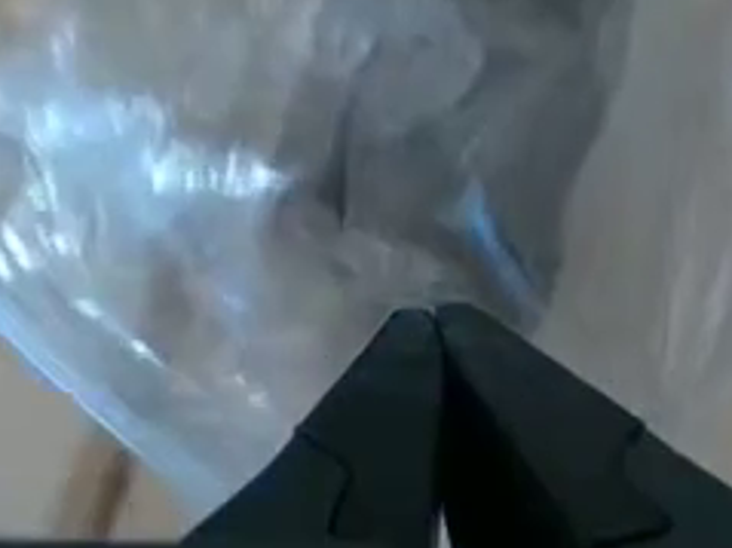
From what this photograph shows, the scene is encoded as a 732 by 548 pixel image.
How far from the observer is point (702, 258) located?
0.210 metres

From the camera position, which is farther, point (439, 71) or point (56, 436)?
point (439, 71)

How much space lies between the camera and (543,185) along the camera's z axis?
0.207m

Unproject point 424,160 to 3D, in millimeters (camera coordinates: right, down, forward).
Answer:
(12, -24, 204)

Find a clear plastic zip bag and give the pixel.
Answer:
[387, 145]

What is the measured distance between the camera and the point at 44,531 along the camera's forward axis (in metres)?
0.176

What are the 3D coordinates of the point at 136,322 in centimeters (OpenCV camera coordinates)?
(-4.3, 0.9, 18.8)

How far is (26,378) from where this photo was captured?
18.2 centimetres

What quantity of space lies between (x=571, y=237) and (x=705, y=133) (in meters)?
0.041

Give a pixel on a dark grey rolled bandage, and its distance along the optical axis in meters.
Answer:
(494, 7), 0.217 meters

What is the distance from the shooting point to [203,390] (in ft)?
0.612

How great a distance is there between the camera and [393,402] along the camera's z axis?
81mm

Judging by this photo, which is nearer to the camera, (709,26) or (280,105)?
(280,105)

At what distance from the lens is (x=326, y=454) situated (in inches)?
2.81

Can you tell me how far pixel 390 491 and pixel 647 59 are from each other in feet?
0.577

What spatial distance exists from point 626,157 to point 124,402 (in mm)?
115

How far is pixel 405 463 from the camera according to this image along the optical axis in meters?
0.071

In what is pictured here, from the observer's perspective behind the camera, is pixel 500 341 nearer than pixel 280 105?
Yes

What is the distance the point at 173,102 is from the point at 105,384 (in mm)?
58
